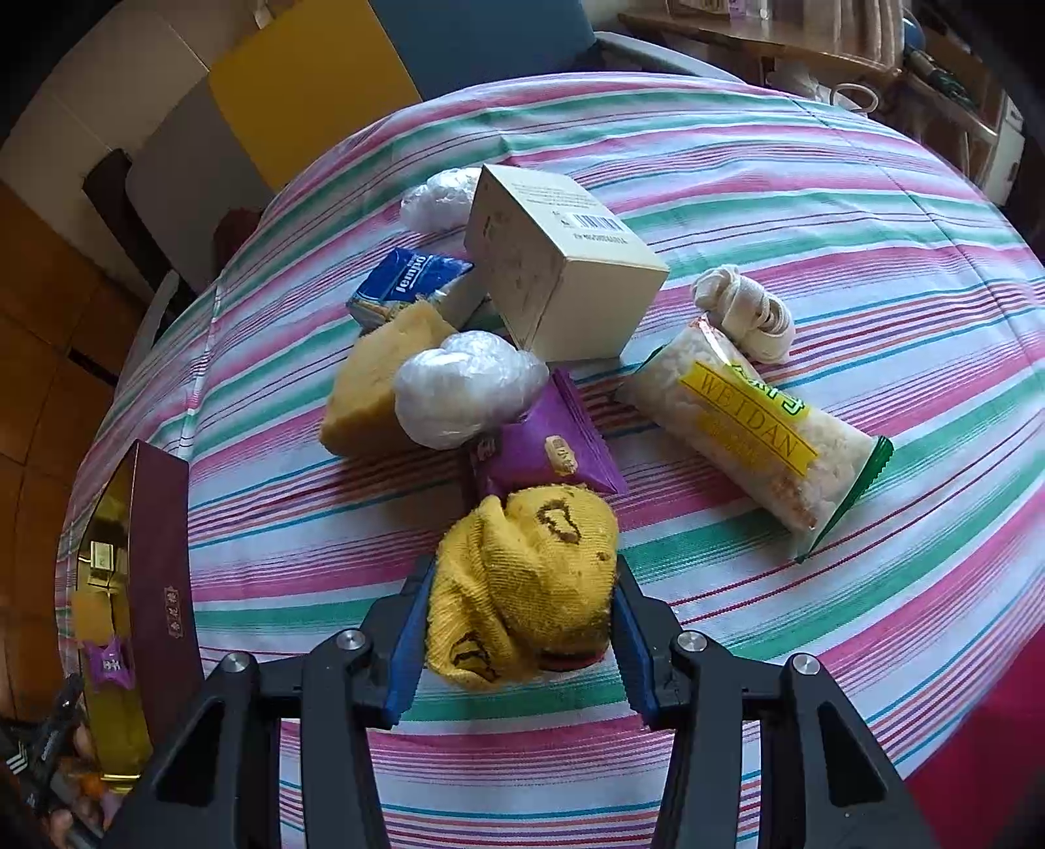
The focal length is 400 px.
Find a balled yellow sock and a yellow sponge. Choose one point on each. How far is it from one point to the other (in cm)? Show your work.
Balled yellow sock: at (522, 575), depth ≈ 9.8 cm
Yellow sponge: at (371, 386), depth ≈ 16.6 cm
Gap in the image plane ≈ 8.9 cm
Depth gap = 16.6 − 9.8 = 6.8 cm
Distance = √(gap in the image plane² + depth gap²) = √(8.9² + 6.8²) = 11.2 cm
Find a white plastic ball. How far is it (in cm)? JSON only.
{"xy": [464, 386], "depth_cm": 12.6}
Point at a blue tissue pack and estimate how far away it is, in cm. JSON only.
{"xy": [405, 280], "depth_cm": 20.4}
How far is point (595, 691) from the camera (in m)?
0.129
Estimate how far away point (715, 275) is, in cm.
14.9
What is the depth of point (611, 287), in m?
0.138
